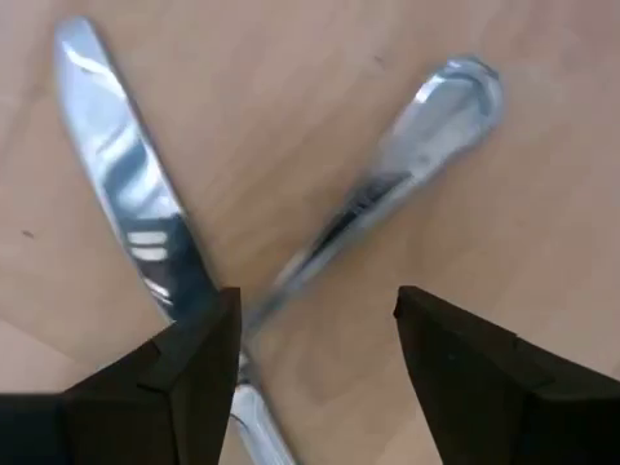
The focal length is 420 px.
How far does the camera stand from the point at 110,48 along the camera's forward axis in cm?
10.6

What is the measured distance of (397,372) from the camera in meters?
0.128

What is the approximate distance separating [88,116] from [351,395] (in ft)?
0.360

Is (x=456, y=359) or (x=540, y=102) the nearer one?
(x=456, y=359)

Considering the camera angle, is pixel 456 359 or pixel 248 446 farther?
pixel 248 446

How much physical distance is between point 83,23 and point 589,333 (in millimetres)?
168

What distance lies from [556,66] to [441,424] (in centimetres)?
9.7

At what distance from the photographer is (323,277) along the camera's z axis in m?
0.121

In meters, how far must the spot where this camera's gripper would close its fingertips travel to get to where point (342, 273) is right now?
0.015

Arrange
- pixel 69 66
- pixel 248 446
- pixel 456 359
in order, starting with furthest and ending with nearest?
pixel 248 446
pixel 69 66
pixel 456 359

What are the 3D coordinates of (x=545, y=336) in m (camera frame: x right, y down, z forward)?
(0.071, 0.031, 0.130)

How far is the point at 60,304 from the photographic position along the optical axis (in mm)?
117

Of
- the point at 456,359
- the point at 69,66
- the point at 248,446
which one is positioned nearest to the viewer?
the point at 456,359

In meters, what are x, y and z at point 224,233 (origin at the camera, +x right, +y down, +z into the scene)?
(-0.024, 0.000, 0.117)

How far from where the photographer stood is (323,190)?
11.6 centimetres

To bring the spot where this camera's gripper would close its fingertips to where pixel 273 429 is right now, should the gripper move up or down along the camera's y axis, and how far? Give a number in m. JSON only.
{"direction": "down", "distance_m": 0.040}

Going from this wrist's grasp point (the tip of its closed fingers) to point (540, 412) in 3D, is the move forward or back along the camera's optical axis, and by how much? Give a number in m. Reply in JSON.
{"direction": "back", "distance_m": 0.052}

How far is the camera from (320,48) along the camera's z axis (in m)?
0.110

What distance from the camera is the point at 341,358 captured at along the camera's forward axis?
0.126m

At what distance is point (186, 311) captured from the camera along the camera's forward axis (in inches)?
4.61

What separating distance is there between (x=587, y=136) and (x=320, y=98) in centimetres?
7.5

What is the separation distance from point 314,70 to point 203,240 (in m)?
0.055

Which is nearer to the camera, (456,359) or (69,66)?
(456,359)

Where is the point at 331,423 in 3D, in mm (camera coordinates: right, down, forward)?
(6, 59, 130)

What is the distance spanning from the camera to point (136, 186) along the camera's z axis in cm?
11.1

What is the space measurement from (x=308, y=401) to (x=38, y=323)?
3.29 inches

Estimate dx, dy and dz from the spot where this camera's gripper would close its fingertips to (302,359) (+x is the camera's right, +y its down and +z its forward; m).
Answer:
(-0.006, 0.018, 0.015)
